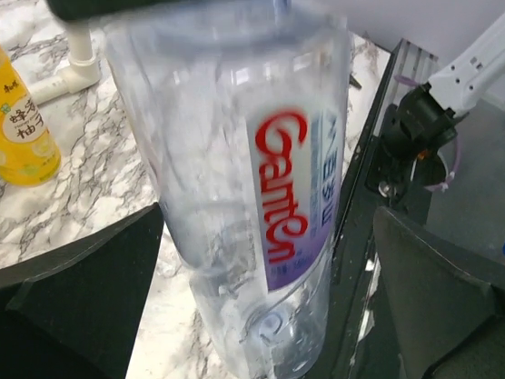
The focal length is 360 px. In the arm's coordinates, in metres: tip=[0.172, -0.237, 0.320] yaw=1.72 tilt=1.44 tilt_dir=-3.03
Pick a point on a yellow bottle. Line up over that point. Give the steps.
Yellow bottle: at (24, 154)
Going straight down, the gripper lands at: (267, 214)
Error right in the image ≈ -0.203 m
Error up in the image ≈ 0.144 m
Image right, in the arm's axes = (cos(yaw), sin(yaw)) = (cos(1.72), sin(1.72)) = (-0.149, 0.989)
Image up, in the arm's axes = (-sin(yaw), cos(yaw)) = (-0.989, -0.149)
Move = error right * image right + error up * image up = -0.203 * (-0.149, 0.989) + 0.144 * (-0.989, -0.149) = (-0.112, -0.222) m
Goal = tip + move = (0.172, -0.237) + (-0.112, -0.222) = (0.060, -0.459) m
Distance to move = sqrt((-0.112)^2 + (-0.222)^2) = 0.249 m
Lined up to begin with (within 0.02 m)? 0.249 >= 0.02, so no
